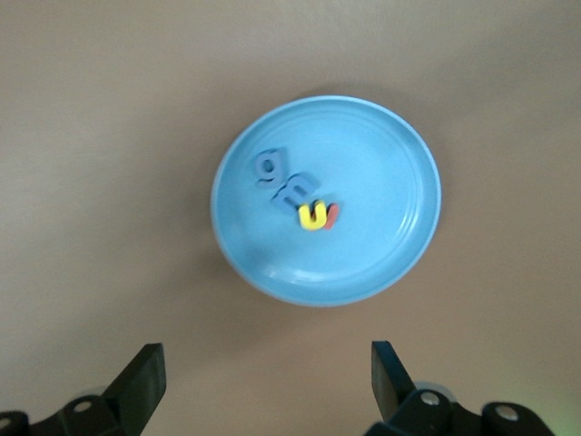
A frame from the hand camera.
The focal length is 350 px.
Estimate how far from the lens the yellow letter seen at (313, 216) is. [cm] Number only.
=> 32.8
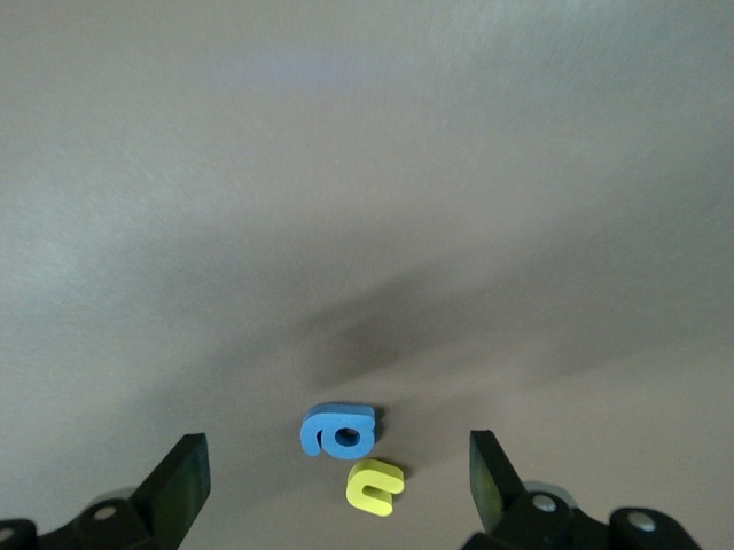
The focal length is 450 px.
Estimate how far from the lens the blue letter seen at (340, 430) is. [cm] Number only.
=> 19.9
